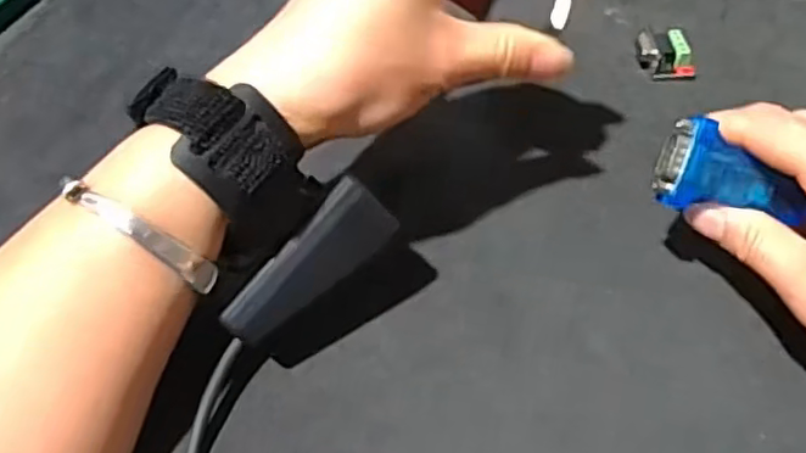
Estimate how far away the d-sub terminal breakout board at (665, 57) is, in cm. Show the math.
Edges: (635, 53), (693, 53)
Physical span ≈ 3.2 cm
Apparent span = 693 - 635 = 58 px
Focal length ≈ 760 px
Depth = focal length * physical span / apparent span = 760 * 3.2 / 58 = 41.9 cm
